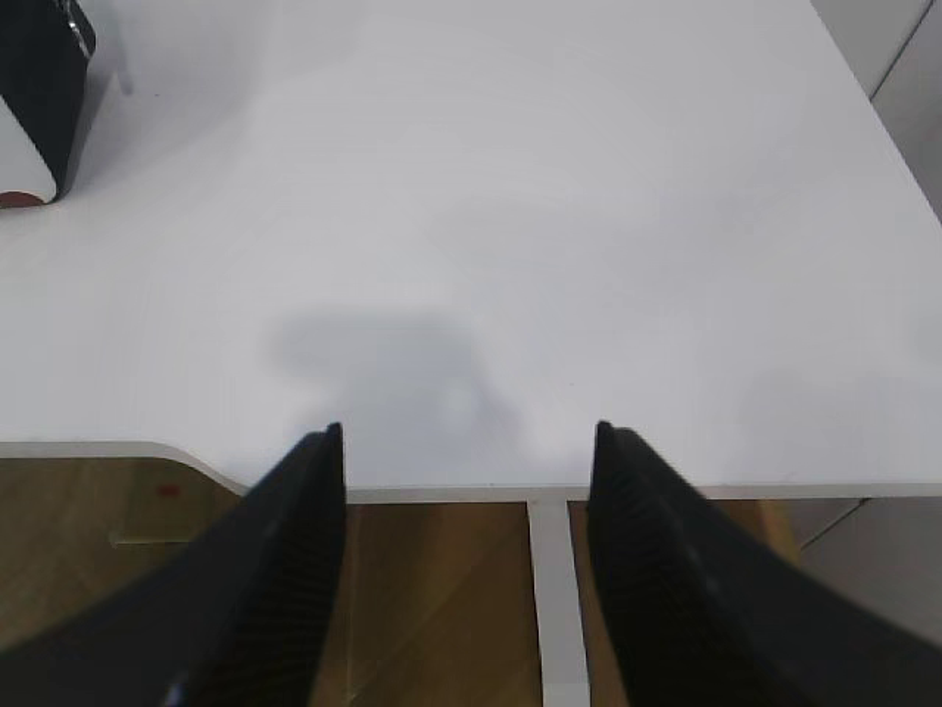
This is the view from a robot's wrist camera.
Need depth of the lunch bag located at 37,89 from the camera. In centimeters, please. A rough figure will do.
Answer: approximately 37 centimetres
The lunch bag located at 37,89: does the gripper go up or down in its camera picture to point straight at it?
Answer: up
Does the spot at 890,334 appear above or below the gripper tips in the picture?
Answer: above
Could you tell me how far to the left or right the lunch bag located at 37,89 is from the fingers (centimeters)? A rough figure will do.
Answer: left 21 centimetres
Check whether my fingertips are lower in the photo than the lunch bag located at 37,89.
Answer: yes
